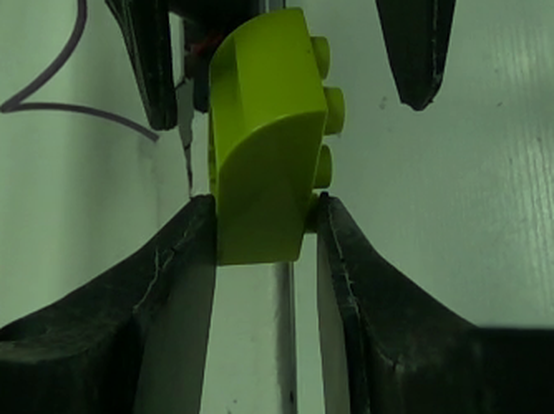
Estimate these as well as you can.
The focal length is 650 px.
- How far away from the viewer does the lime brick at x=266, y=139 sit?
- 11.8 cm
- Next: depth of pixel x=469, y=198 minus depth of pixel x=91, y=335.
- 31.7 cm
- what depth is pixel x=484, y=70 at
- 39.8 cm
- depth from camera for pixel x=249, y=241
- 14.8 cm
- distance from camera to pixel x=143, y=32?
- 12.5 cm
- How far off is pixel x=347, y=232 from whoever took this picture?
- 11.8 cm
